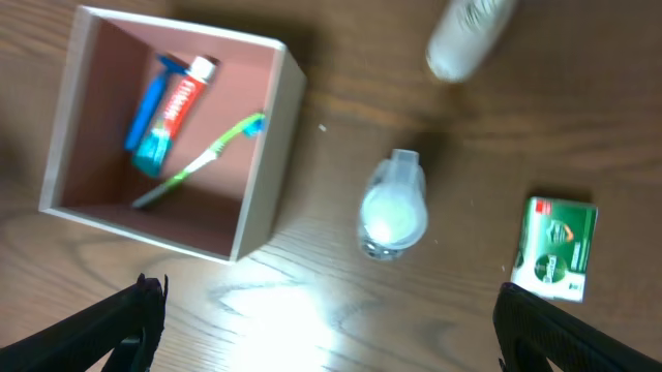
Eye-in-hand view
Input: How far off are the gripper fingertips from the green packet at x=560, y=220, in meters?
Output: Approximately 0.294 meters.
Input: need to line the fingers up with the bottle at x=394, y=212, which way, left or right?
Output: Right.
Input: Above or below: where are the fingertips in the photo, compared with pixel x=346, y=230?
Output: The fingertips appear below pixel x=346, y=230 in the photo.
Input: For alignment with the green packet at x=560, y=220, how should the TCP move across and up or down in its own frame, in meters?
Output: Shift 0.209 meters to the right and 0.083 meters down.
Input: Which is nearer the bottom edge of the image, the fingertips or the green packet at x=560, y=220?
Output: The fingertips are nearer the bottom of the image than the green packet at x=560, y=220.
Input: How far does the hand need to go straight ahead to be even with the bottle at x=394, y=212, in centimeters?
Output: Estimated 8.6 centimeters.
